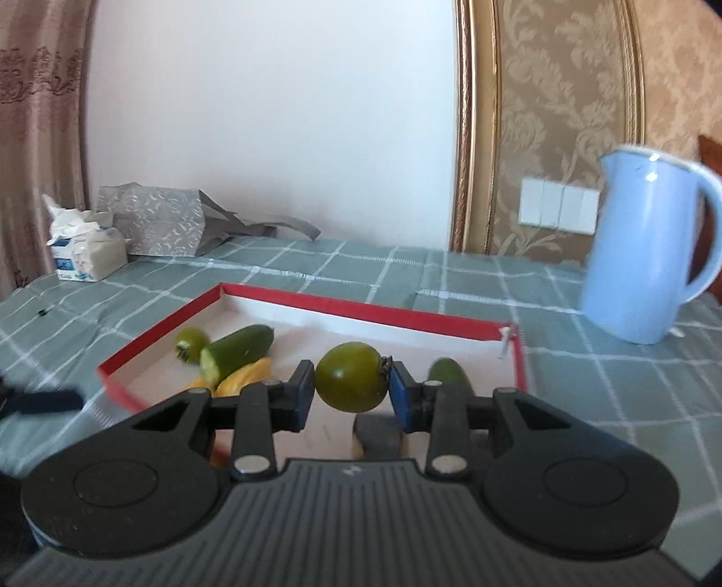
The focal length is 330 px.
Query: Is the red tray seen at (361, 308) more than 0.1 m from where the picture was taken?
Result: yes
Query: So how far is the red tray seen at (361, 308) from the point at (484, 205) (metres)?
Result: Going straight from the red tray seen at (361, 308) to the point at (484, 205) covers 0.397 m.
Query: quick q: the green tomato seen at (351, 383) farther from cam than the point at (541, 62)?
Result: no
Query: How far would I have to move to get from the point at (363, 116) to the point at (541, 62) in a straight line (metres)?
Result: Going straight from the point at (363, 116) to the point at (541, 62) covers 0.397 m.
Query: how far away is the point at (363, 116) from the camera in this shot
Measure in metres.
Result: The range from the camera to the point at (363, 116) is 0.668 m.
Query: Estimate depth: the point at (574, 346). Measure in metres.
Result: From where the picture was taken, the point at (574, 346) is about 0.308 m away.
Query: Depth reading at the point at (484, 205) (metres)?
Result: The range from the camera to the point at (484, 205) is 0.586 m.
